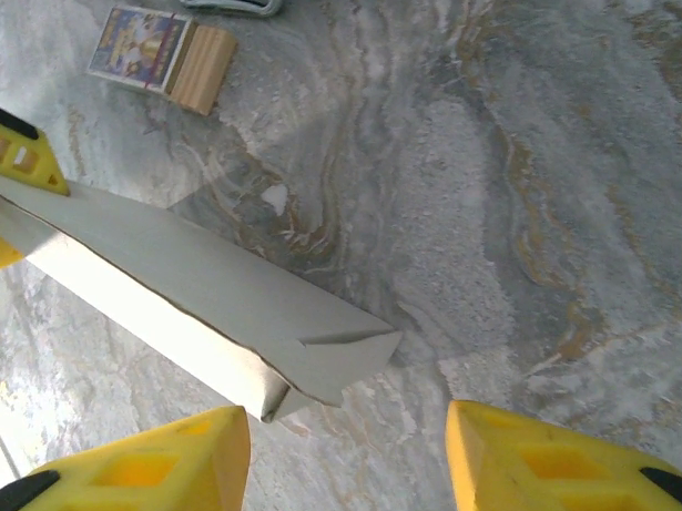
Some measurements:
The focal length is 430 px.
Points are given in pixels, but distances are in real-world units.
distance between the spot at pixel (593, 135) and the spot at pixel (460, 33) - 10.1 cm
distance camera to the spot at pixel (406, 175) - 26.5 cm
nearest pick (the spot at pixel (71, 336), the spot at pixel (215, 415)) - The spot at pixel (215, 415)
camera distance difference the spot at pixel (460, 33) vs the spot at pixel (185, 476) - 20.1 cm
